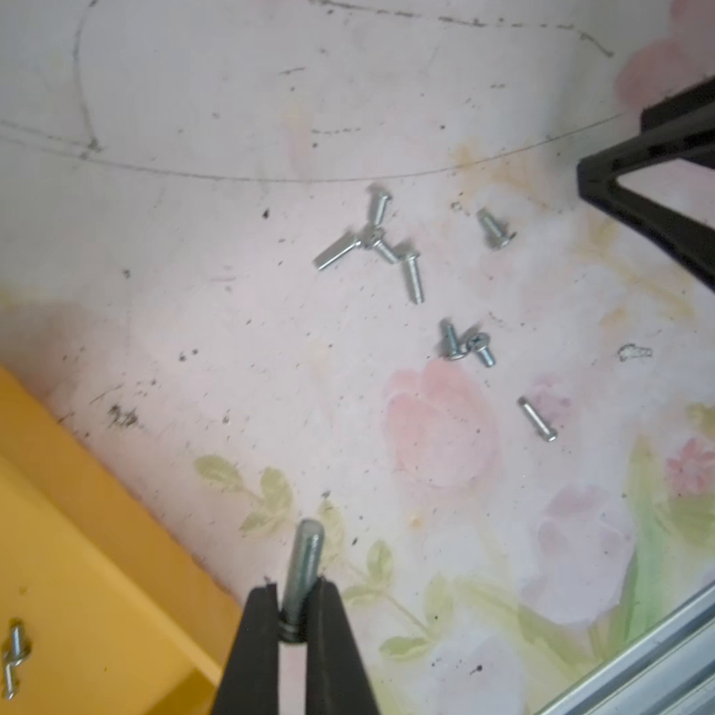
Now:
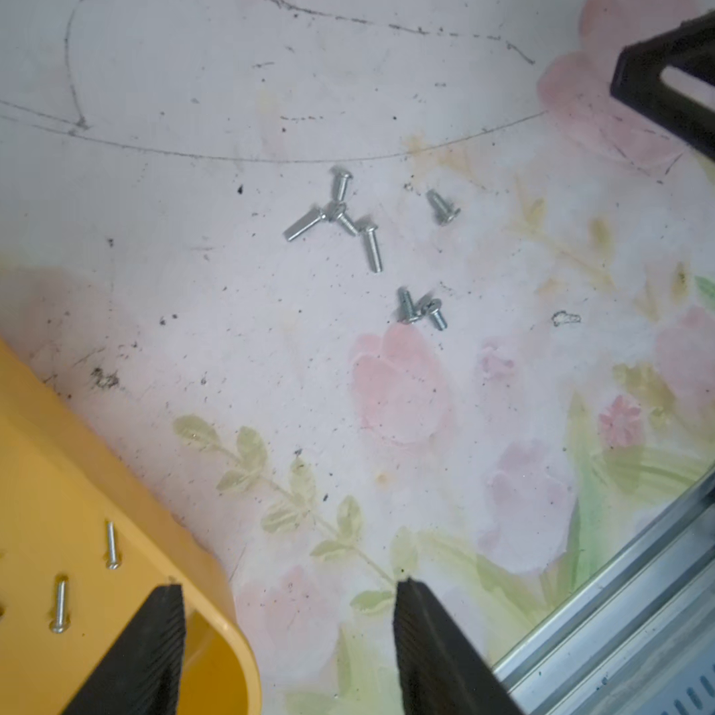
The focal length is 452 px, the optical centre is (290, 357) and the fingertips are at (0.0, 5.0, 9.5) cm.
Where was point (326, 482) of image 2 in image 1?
[355, 525]
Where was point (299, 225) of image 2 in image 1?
[331, 252]
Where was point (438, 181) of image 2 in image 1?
[491, 198]
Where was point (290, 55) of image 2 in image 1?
[323, 59]
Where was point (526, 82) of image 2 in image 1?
[601, 79]
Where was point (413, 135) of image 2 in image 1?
[464, 146]
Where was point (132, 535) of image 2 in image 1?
[128, 592]
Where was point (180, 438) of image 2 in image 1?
[201, 478]
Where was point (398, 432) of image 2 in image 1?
[435, 475]
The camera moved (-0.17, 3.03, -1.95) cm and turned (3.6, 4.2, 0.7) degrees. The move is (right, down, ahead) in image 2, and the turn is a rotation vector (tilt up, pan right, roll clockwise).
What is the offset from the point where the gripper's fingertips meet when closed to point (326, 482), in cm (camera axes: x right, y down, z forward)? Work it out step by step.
Same point in image 1: (355, 525)
Lens distortion: small
Without the rotation = (355, 525) rotated by (-3.6, -4.2, -0.7) degrees = (325, 556)
Parallax in y = 556 - 482 = 74 px
Pixels from centre = 556 - 357 = 199 px
Depth = (focal length × move down - pixels from centre × move ahead) / parallax = (452 × 3.03 - 199 × (-1.95)) / 74 = (1369.56 - (-388.05)) / 74 = 1757.61 / 74 = 23.8 cm
Right of the camera ≈ 1.9 cm
Down from the camera ≈ 6.2 cm
Offset = (right, down, depth) - fingertips = (1.9, 6.2, 23.8) - (0.0, 5.0, 9.5) = (1.9, 1.2, 14.3) cm
Is that point where the fingertips would close? no
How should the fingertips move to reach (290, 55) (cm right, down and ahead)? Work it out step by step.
Same point in image 1: (323, 59)
Lens distortion: small, but non-square pixels can throw off triangulation
Depth ≈ 21.9 cm
Right of the camera ≈ 0.0 cm
Down from the camera ≈ -13.7 cm
Offset = (right, down, depth) - fingertips = (0.0, -13.7, 21.9) - (0.0, 5.0, 9.5) = (0.0, -18.7, 12.4) cm
Is that point where the fingertips would close? no
